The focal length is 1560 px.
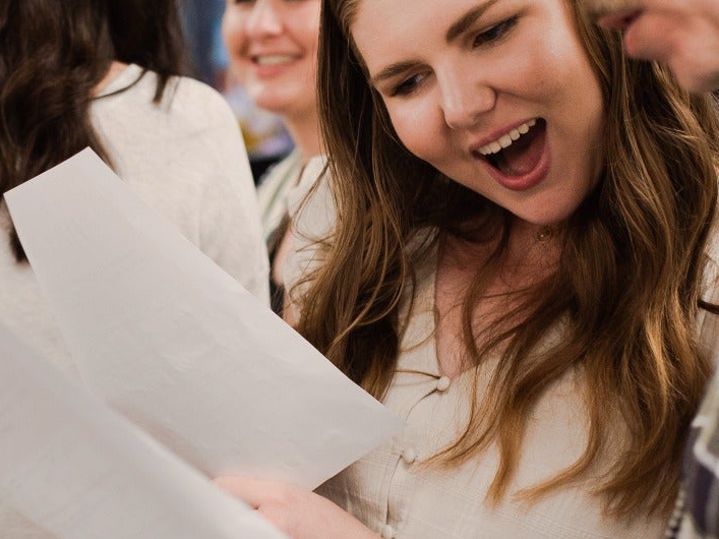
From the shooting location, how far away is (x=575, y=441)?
3.92 feet

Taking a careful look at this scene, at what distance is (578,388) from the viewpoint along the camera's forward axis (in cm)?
120

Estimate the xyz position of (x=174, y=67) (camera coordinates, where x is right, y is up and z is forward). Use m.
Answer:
(-0.19, 0.20, 1.56)

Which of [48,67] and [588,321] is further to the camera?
[48,67]

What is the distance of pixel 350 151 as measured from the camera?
4.50ft

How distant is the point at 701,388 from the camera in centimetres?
118

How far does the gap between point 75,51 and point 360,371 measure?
0.43 meters

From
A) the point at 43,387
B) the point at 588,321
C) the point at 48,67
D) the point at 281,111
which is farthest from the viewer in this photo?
the point at 281,111

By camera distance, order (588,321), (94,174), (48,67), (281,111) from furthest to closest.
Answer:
(281,111)
(48,67)
(588,321)
(94,174)

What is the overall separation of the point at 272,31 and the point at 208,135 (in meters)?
1.11

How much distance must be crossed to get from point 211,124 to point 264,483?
52 cm

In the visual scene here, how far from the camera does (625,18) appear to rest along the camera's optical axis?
0.80 m

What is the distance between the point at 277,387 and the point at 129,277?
0.12 m

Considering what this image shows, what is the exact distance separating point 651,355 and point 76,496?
1.74 feet

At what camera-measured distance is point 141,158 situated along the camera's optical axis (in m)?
1.47

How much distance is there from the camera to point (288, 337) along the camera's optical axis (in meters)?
1.02

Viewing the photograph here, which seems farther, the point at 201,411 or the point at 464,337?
the point at 464,337

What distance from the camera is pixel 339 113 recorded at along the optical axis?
53.3 inches

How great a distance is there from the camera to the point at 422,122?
1.22 meters

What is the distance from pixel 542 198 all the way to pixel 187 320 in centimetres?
35

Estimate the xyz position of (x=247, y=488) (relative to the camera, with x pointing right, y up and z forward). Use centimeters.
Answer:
(-8, -15, 107)

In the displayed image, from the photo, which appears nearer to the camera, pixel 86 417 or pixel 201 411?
pixel 86 417

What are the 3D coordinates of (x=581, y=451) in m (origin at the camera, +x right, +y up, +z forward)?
(0.17, -0.14, 1.19)
